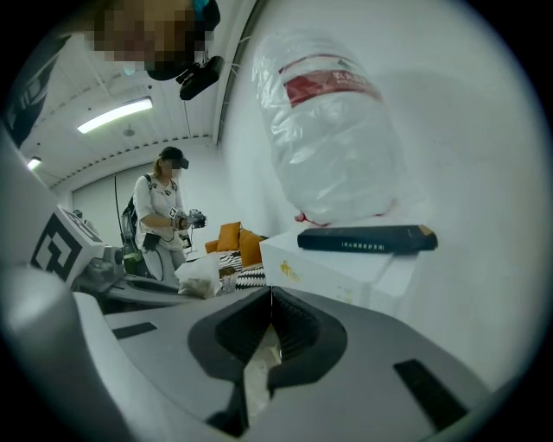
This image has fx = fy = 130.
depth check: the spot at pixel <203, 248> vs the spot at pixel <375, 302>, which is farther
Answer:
The spot at pixel <203, 248> sits farther back.
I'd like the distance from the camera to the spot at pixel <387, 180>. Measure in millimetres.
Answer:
Estimated at 174 mm.
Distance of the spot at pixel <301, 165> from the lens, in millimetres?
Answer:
I'd estimate 189 mm.
